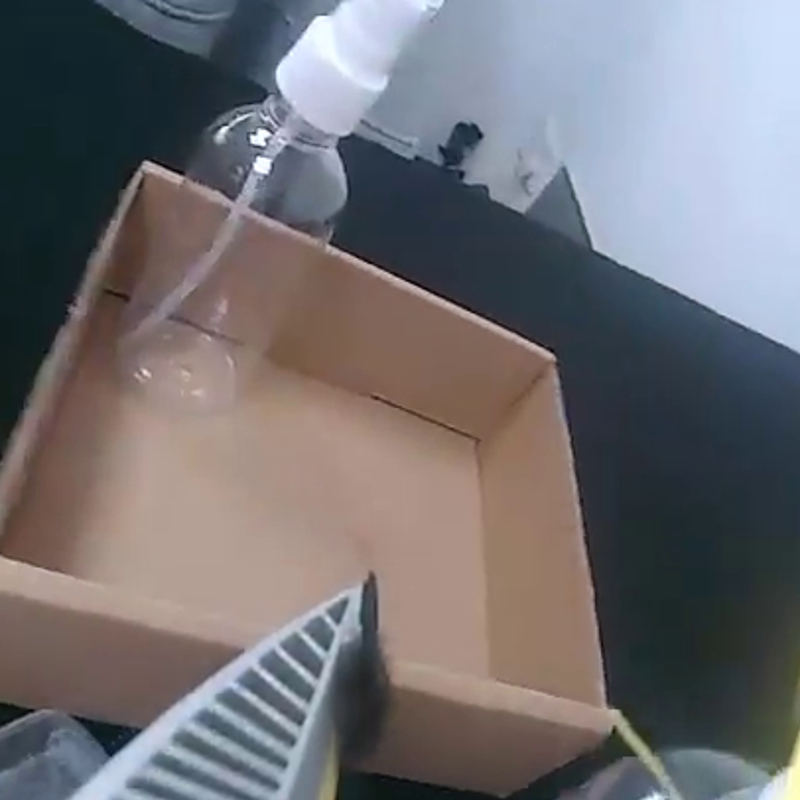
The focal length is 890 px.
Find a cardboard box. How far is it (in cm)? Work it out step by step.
Position in the image: (148, 540)
Edge pixels: (20, 420), (587, 573)
Apparent span = √((587 − 20)² + (573 − 420)²) = 587 px
Physical span ≈ 16.2 cm
Depth = focal length × physical span ÷ apparent span = 890 × 16.2 ÷ 587 = 24.6 cm
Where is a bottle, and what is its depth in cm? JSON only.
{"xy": [192, 353], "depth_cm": 28.1}
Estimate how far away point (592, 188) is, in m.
1.479
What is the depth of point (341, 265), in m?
0.305
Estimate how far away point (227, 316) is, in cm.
26.6
